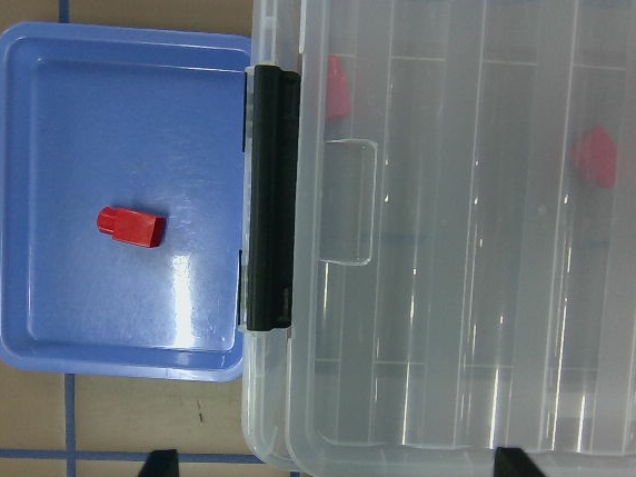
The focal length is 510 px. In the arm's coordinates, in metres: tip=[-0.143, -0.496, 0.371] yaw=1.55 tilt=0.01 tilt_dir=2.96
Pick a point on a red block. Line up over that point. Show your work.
Red block: at (131, 225)
Spot straight below the gripper: (311, 291)
Offset right in the picture ≈ -0.172 m
Offset up in the picture ≈ 0.069 m
Picture right, in the arm's axes = (cos(yaw), sin(yaw)) = (cos(1.55), sin(1.55)) = (0.021, 1.000)
Picture up, in the arm's axes = (-sin(yaw), cos(yaw)) = (-1.000, 0.021)
Move = offset right × picture right + offset up × picture up = -0.172 × (0.021, 1.000) + 0.069 × (-1.000, 0.021) = (-0.073, -0.171) m
Target = tip + move = (-0.143, -0.496) + (-0.073, -0.171) = (-0.216, -0.667) m
Length of the move = √((-0.073)² + (-0.171)²) = 0.186 m
Lined up already (within 0.02 m)? 0.186 ≥ 0.02, so no
